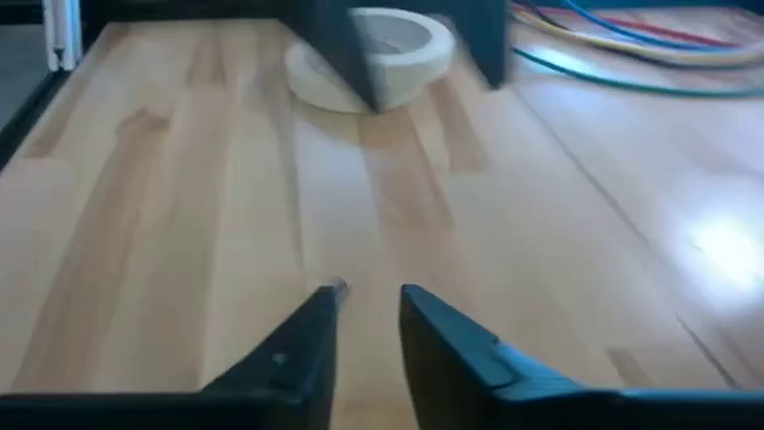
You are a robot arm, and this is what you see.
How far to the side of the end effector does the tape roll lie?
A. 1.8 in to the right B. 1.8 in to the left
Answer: A
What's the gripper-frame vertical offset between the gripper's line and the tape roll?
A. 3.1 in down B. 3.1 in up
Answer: B
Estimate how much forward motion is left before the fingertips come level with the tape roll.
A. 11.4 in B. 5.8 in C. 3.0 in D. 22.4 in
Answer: A
